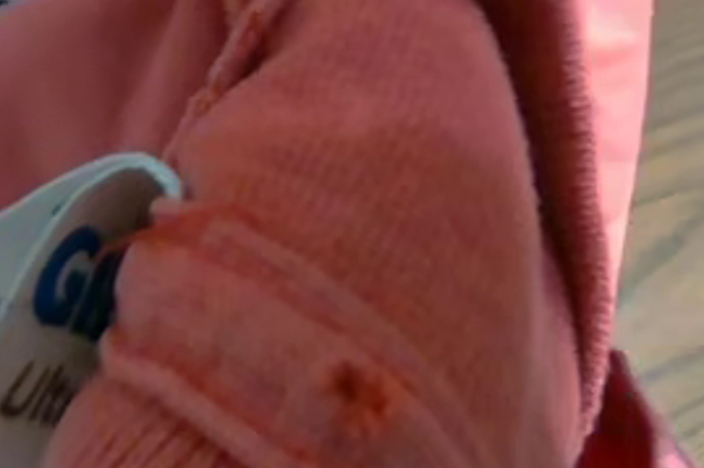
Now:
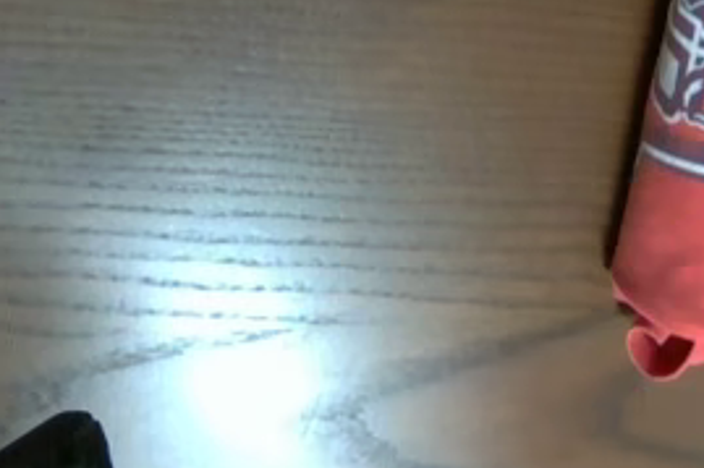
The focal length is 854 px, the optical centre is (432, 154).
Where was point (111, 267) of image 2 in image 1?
out of view
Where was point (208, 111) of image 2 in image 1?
out of view
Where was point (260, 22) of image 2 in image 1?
out of view
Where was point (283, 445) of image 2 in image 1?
out of view
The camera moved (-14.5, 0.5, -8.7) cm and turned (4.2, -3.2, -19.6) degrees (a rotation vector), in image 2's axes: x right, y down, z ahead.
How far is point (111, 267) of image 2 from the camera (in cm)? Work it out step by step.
In image 1: out of view, so can't triangulate
Depth by eye ~ 24.5 cm
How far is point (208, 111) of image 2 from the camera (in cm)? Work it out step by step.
In image 1: out of view, so can't triangulate
Depth by eye ~ 23.7 cm
